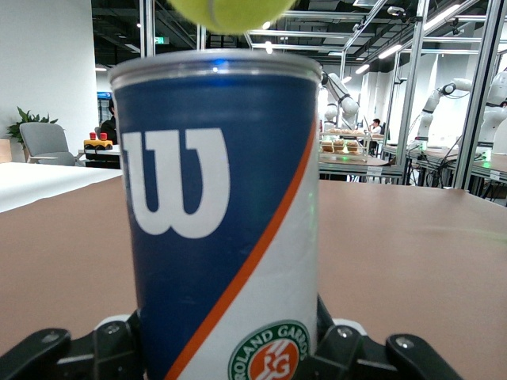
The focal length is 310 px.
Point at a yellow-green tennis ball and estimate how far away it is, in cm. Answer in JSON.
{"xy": [224, 16], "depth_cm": 13.7}
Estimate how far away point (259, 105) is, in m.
0.082
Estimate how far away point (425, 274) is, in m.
0.434
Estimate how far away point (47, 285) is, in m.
0.358
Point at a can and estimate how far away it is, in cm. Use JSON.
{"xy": [217, 123], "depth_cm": 8.0}
